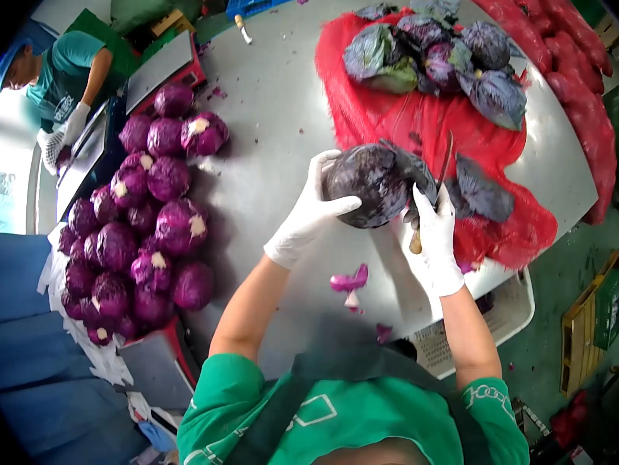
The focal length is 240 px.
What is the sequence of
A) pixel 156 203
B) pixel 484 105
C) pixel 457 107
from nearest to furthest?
pixel 484 105
pixel 457 107
pixel 156 203

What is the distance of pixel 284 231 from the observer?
0.335m

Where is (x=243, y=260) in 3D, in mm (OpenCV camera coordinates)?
(-152, 64, 531)

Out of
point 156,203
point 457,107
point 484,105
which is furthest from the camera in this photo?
point 156,203

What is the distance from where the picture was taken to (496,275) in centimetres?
42.3

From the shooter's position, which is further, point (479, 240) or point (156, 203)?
point (156, 203)

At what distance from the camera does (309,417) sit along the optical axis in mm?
175

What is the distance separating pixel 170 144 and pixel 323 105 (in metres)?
0.375

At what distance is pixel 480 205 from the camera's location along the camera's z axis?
410 mm

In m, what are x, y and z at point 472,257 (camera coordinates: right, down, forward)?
(0.320, 0.049, 0.387)

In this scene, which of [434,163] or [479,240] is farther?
[434,163]

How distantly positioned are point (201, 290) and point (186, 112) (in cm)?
45.8

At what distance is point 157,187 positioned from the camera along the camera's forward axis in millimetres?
449

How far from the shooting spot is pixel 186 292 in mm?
428

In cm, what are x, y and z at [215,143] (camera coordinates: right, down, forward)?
(-21.2, -19.8, 47.9)

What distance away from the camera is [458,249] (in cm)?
37.6

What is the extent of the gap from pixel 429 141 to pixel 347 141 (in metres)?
0.185

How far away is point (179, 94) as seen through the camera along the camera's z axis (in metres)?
0.459

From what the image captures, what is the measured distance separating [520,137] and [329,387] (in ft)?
2.099

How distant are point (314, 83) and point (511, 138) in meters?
0.509

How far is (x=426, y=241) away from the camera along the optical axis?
0.307 m

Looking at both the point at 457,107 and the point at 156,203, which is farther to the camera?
the point at 156,203

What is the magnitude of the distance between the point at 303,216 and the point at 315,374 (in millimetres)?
206
